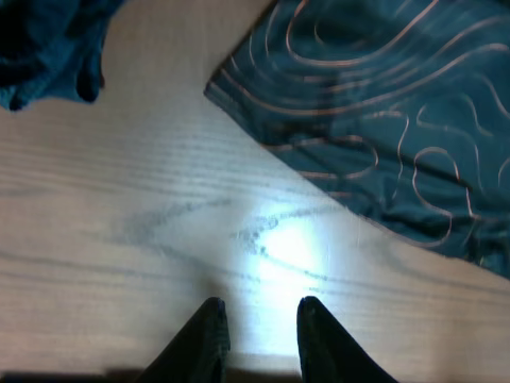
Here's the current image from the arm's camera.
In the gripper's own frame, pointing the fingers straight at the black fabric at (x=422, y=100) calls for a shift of 0.114 m right and 0.023 m up.
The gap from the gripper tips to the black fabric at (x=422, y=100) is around 0.212 m.
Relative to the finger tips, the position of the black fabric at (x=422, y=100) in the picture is higher.
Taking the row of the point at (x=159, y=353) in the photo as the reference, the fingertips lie above it.
